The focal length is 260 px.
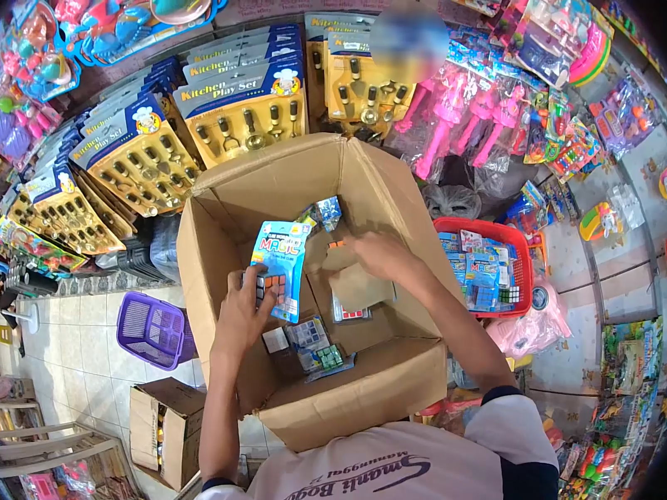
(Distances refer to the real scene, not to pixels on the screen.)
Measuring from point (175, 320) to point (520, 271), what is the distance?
1.537 m

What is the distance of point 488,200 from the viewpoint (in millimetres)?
1113

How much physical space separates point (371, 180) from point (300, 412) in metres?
0.431

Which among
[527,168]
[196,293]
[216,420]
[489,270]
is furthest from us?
[527,168]

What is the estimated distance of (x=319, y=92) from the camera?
2.219ft

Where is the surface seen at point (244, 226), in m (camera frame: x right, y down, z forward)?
(-0.251, -0.067, 0.696)

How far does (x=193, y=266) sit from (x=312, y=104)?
0.624 m

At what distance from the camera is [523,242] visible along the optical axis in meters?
0.706

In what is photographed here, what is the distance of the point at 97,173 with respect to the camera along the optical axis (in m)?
0.447

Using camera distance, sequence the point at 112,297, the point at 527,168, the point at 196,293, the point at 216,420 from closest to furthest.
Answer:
the point at 216,420 < the point at 196,293 < the point at 527,168 < the point at 112,297

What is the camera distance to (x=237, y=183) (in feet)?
1.656

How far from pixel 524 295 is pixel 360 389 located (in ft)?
2.271

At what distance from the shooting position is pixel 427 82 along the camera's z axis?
573 mm

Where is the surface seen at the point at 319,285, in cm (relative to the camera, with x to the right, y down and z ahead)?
(-4.0, 9.9, 70.7)

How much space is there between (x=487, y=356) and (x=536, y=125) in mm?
757

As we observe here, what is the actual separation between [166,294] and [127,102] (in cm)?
130.5

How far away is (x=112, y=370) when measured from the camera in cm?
121.7

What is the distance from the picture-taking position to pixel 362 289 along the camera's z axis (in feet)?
2.032

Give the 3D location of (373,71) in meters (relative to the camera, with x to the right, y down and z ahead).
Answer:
(0.099, -0.412, 0.482)

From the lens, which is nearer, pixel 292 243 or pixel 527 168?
pixel 292 243

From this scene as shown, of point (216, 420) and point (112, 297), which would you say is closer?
point (216, 420)

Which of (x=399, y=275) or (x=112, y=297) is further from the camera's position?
(x=112, y=297)

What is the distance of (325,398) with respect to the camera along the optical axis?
347mm
